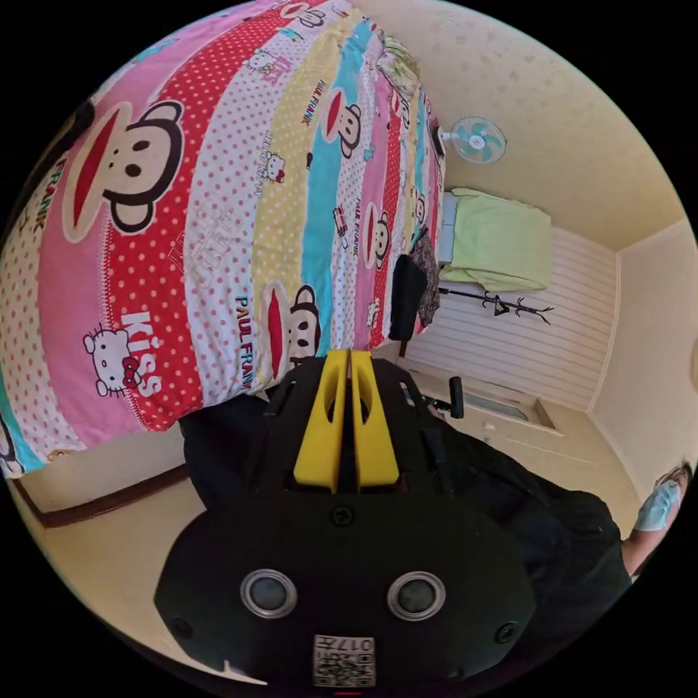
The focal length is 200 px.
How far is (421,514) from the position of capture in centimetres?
4.6

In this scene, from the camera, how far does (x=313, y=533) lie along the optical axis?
4.2cm

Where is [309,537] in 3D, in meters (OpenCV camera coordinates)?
(-0.011, 0.048, 0.041)

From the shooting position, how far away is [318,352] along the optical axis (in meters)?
0.385

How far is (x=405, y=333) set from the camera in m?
0.742

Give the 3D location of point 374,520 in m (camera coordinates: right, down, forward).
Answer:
(0.006, 0.044, 0.046)

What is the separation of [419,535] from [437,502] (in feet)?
0.037

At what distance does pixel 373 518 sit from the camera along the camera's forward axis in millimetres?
46

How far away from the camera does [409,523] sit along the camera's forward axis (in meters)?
0.044

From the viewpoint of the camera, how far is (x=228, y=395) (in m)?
0.259

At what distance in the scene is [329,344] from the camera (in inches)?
16.32

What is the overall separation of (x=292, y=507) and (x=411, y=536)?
0.112 feet

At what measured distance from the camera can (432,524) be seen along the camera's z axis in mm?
43

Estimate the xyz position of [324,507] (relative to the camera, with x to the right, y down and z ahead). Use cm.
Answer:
(-0.8, 4.2, 4.9)
